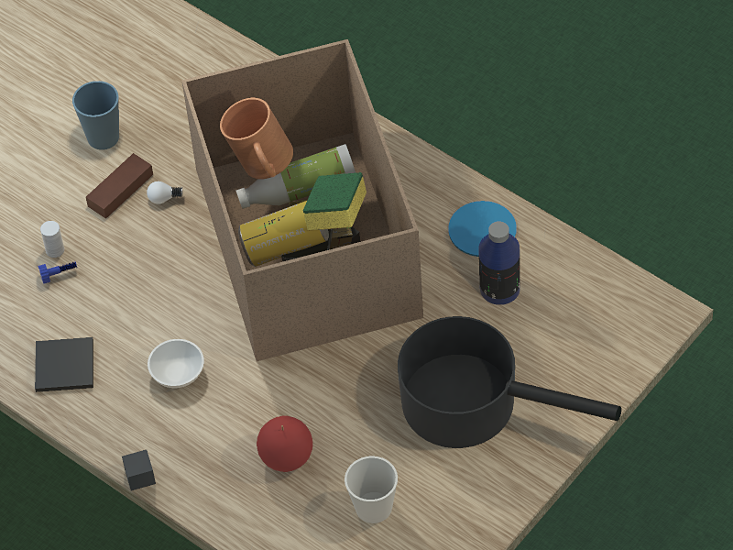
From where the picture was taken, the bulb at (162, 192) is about 13.9 feet away.
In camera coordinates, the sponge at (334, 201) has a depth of 13.0 feet.
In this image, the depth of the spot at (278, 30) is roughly 17.9 feet.
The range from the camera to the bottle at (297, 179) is 13.6 feet.
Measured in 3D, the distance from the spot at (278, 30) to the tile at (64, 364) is 5.0 feet.
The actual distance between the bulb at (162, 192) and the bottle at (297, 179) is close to 0.8 feet.
